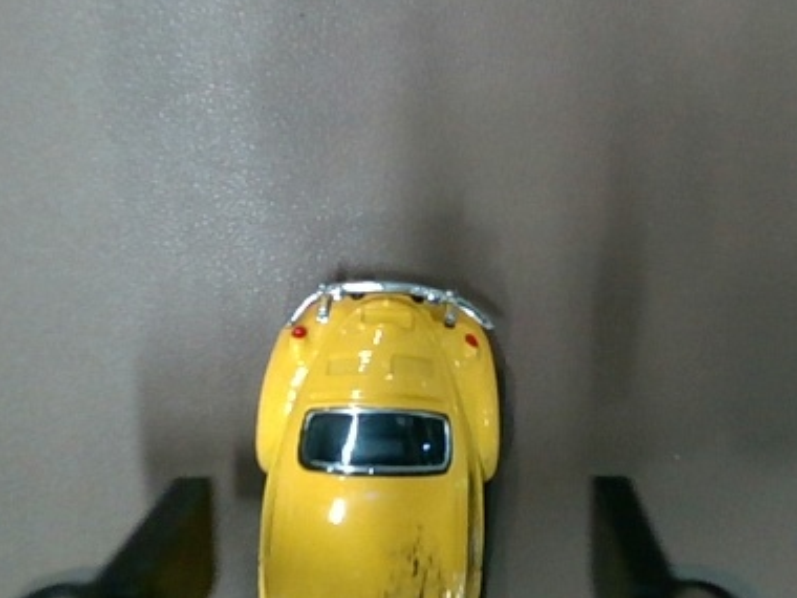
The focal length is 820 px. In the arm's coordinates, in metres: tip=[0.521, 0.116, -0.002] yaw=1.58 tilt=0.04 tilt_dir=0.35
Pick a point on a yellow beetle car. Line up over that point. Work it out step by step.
Yellow beetle car: at (378, 395)
Spot straight below the gripper: (402, 507)
Gap right in the image ≈ -0.002 m
Gap up in the image ≈ 0.033 m
Image right, in the arm's axes = (cos(yaw), sin(yaw)) = (cos(1.58), sin(1.58)) = (-0.009, 1.000)
Image up, in the arm's axes = (-sin(yaw), cos(yaw)) = (-1.000, -0.009)
Move = gap right × image right + gap up × image up = -0.002 × (-0.009, 1.000) + 0.033 × (-1.000, -0.009) = (-0.033, -0.002) m
Target = tip + move = (0.521, 0.116) + (-0.033, -0.002) = (0.488, 0.114) m
Distance to move = √((-0.033)² + (-0.002)²) = 0.033 m
Lined up already (within 0.02 m)? 0.033 ≥ 0.02, so no
